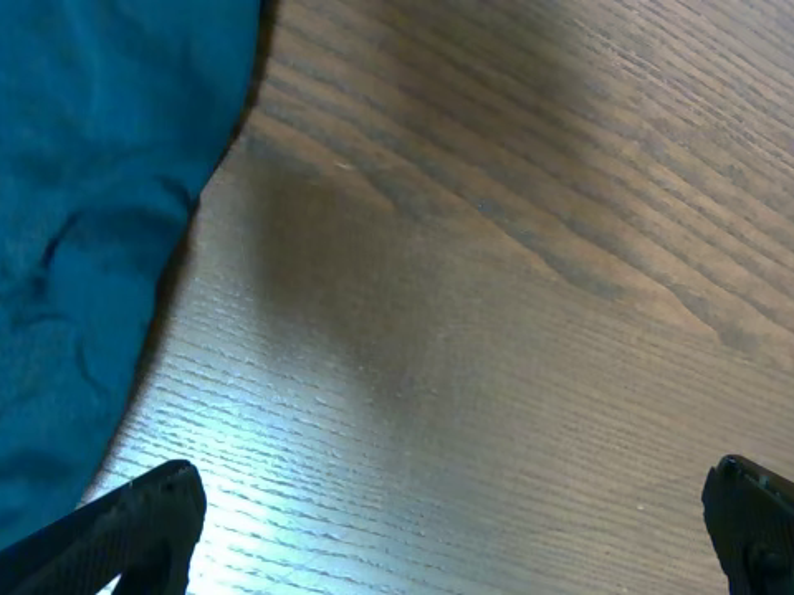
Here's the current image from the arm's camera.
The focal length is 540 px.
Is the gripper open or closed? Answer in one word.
Open
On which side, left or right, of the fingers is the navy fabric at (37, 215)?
left
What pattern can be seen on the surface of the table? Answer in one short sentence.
It has wavy, dark wood grain lines.
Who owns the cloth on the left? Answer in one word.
Unknown
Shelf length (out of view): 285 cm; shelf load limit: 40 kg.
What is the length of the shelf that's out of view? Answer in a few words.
285 cm
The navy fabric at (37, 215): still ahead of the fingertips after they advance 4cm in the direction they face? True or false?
true
